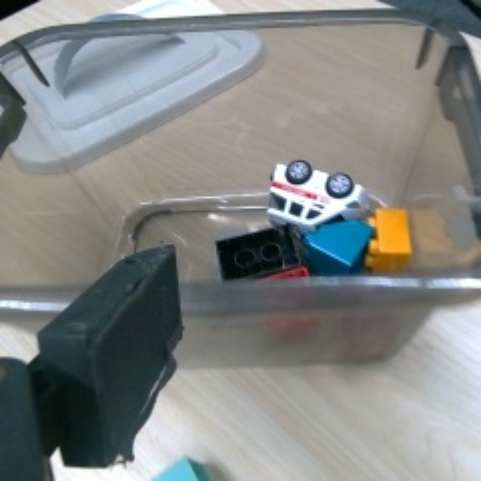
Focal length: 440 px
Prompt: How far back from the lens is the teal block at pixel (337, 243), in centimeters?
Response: 26.0 centimeters

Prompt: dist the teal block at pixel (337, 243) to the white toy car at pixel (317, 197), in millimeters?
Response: 32 millimeters

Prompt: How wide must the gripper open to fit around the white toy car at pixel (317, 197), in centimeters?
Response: 3.6 centimeters

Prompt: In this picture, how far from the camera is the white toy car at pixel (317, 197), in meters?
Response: 0.268 meters

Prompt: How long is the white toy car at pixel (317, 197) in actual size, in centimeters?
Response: 6.0 centimeters

